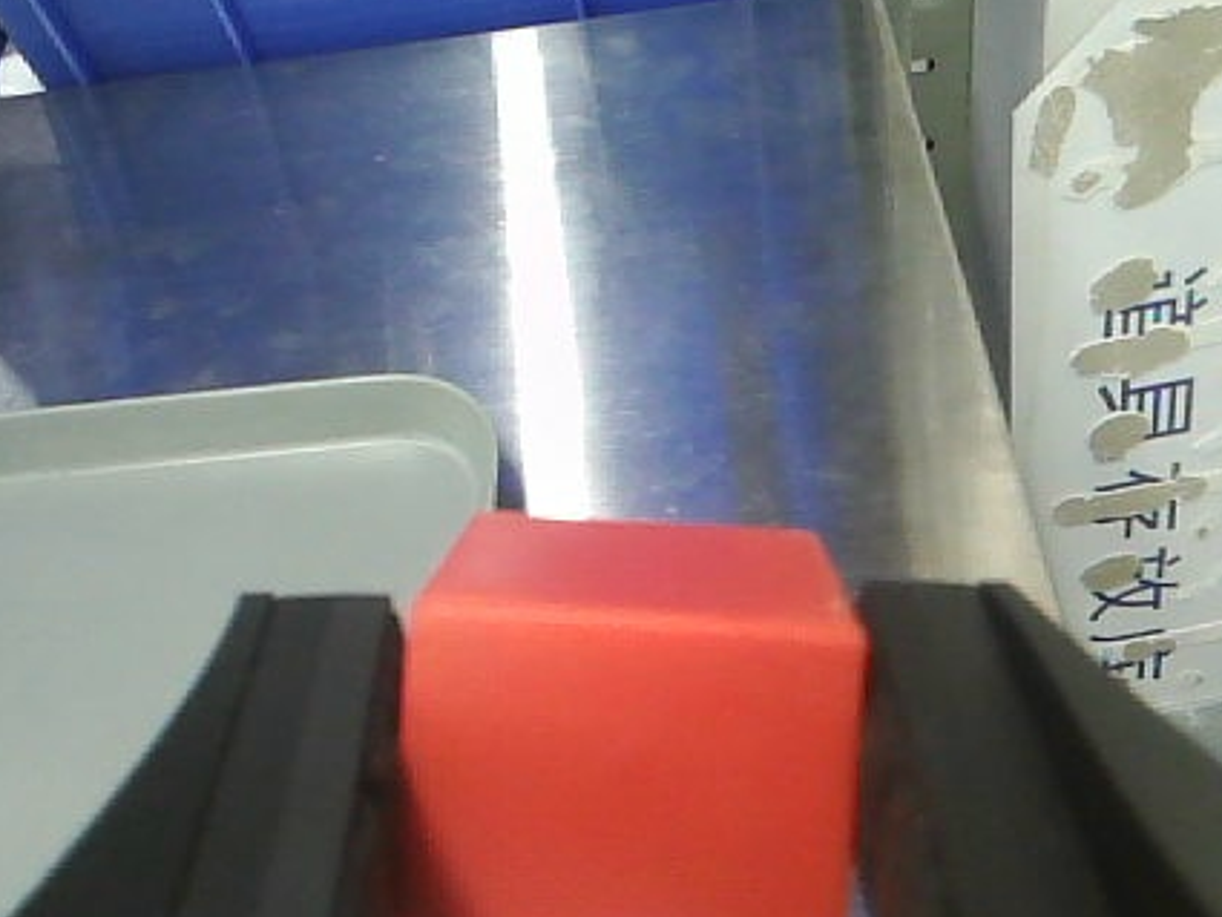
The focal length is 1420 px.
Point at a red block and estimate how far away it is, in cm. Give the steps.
Position in the image: (631, 651)
Edges: (405, 773), (856, 786)
Size in the image = sqrt((856 - 405)^2 + (786 - 773)^2) = 451 px
Real size: about 3.2 cm
Depth = focal length * real size / size in the image = 1420 * 3.2 / 451 = 10.1 cm
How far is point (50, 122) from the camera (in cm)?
54.7
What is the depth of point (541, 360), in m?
0.406
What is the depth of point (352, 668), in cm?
9.8
